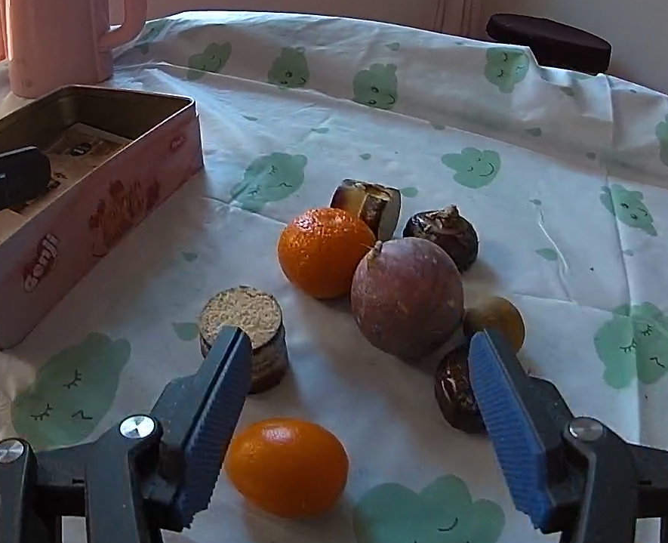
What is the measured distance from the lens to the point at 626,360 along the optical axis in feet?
0.613

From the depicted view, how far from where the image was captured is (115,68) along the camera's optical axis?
48.3cm

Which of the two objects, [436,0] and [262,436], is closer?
[262,436]

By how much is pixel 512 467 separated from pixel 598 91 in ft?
1.284

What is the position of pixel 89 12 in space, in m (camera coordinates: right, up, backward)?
(-0.272, 0.270, -0.393)

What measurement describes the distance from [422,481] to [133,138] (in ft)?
1.037

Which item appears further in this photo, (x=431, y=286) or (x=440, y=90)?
(x=440, y=90)

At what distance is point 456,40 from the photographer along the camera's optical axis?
398 millimetres

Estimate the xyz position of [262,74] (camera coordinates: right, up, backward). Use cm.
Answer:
(-7.4, 19.7, -43.4)

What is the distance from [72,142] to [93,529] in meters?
0.357

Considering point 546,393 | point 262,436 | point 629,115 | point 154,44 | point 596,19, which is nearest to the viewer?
point 546,393

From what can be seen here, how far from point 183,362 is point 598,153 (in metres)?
0.351

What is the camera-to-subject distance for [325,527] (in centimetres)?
13.9

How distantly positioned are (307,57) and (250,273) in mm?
279

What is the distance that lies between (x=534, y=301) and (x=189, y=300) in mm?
171

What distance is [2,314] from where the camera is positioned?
0.570 feet

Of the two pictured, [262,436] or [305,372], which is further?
[305,372]

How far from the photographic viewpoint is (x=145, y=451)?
0.074 metres

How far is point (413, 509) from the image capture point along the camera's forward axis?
0.476ft

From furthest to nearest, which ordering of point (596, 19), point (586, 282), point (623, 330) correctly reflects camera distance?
point (596, 19), point (586, 282), point (623, 330)

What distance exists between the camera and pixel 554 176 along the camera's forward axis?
0.323 metres

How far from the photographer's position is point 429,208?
0.282 metres

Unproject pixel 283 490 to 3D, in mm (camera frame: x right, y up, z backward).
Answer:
(-16, -66, -128)
